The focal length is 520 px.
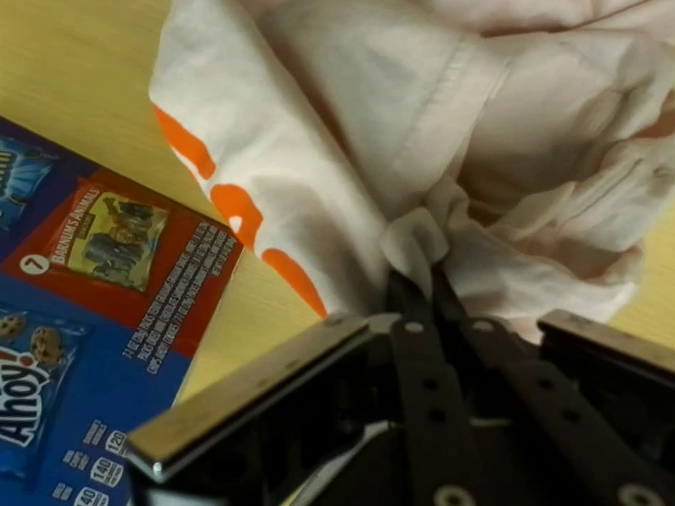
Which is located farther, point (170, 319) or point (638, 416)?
point (170, 319)

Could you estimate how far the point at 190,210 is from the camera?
1.210 feet

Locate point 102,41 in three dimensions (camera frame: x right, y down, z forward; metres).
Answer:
(-0.139, -0.126, 0.305)

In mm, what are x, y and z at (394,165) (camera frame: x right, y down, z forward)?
(21, -33, 194)

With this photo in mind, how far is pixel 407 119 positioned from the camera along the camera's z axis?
191mm

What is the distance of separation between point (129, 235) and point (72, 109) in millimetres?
94

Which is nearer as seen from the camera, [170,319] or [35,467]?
[35,467]

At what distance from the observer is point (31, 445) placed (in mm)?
227

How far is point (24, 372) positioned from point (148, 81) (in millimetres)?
180

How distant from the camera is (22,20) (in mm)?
306

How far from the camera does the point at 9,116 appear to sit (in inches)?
13.78

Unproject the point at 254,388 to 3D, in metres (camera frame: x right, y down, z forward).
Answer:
(-0.016, 0.026, 0.099)

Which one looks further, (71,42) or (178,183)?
(178,183)

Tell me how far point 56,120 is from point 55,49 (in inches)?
1.99

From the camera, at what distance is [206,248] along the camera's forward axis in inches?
13.87

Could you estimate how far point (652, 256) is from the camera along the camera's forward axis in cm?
34.2

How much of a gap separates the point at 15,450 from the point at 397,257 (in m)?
0.190

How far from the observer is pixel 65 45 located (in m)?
0.310

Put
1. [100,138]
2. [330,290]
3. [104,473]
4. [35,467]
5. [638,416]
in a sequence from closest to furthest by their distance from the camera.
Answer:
[104,473] → [638,416] → [330,290] → [35,467] → [100,138]

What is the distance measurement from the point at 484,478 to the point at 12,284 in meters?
0.277

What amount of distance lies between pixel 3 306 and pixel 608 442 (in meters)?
0.279

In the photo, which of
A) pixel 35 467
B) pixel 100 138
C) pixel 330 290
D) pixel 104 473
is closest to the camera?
pixel 104 473

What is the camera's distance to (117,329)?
281 millimetres
